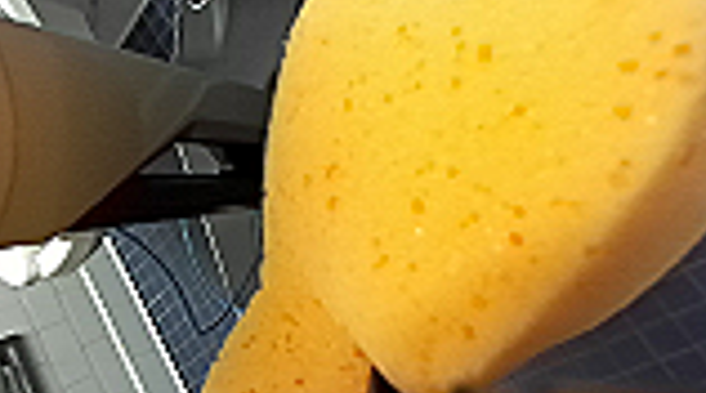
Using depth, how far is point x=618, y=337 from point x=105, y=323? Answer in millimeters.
around 1102mm
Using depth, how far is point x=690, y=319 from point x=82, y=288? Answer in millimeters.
around 1246mm
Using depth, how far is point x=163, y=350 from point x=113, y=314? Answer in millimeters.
around 156mm
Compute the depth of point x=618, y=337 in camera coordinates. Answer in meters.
around 0.572m
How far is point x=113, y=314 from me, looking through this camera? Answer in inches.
around 38.5in
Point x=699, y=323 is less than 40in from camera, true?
yes
